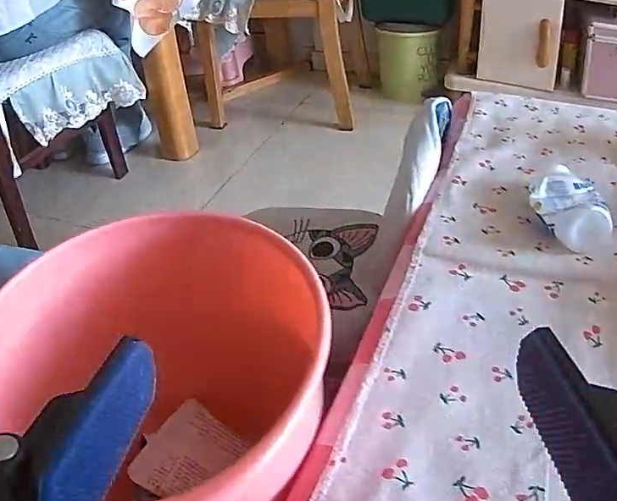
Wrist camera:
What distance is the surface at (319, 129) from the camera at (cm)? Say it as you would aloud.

One hundred fifty-four centimetres

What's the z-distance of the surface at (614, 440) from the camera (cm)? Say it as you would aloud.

Seven centimetres

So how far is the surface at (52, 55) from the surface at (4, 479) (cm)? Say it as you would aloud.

One hundred twenty-two centimetres

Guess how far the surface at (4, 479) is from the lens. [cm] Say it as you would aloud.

Seven centimetres

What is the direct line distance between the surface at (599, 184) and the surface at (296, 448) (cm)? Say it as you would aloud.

Thirty-five centimetres

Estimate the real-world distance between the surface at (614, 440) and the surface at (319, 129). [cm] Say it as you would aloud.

One hundred fifty-two centimetres

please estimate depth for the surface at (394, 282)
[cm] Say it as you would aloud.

Thirty-four centimetres

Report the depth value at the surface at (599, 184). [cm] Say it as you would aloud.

Forty centimetres

